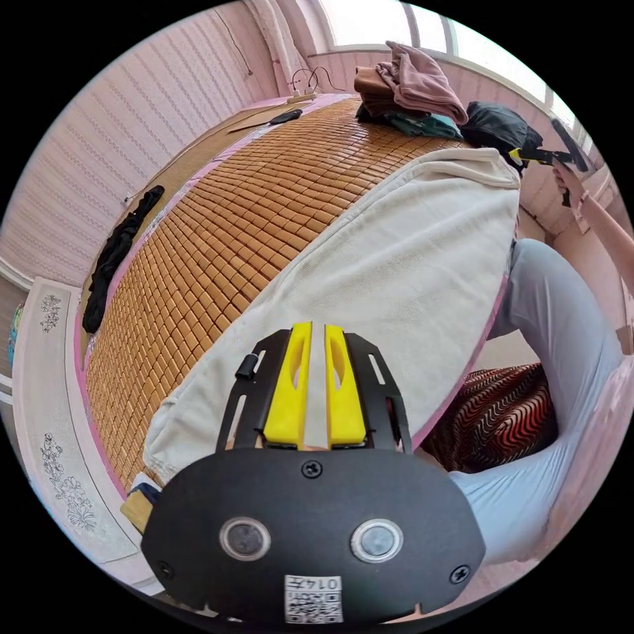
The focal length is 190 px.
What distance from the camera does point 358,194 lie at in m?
0.381

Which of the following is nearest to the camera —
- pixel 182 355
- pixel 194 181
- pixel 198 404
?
pixel 198 404

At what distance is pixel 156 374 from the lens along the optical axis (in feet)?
1.208

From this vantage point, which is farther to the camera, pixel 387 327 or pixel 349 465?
pixel 387 327

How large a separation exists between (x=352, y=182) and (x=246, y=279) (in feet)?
1.192

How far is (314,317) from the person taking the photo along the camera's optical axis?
0.287 metres

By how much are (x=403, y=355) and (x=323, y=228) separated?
0.998ft

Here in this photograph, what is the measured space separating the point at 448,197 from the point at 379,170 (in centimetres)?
20.2

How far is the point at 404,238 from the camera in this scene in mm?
301

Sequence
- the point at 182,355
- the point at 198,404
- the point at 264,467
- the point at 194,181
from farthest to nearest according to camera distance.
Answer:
the point at 194,181 → the point at 182,355 → the point at 198,404 → the point at 264,467

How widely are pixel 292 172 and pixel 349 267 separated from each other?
1.371ft

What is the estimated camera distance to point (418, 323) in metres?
0.259

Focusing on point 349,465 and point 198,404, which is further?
point 198,404

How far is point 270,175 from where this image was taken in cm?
47.6

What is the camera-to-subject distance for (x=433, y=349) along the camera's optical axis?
0.247 metres

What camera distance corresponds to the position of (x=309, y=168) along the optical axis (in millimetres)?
448

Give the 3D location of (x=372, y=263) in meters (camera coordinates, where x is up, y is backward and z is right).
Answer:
(0.100, -0.296, 0.090)

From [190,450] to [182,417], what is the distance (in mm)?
71

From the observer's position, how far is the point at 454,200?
12.10 inches

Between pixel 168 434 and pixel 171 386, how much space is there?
0.514 ft

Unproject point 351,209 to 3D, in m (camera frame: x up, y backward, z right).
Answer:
(0.233, -0.338, 0.067)

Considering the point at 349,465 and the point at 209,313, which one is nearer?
the point at 349,465

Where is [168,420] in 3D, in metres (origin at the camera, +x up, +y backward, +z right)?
(-0.164, -0.227, -0.254)
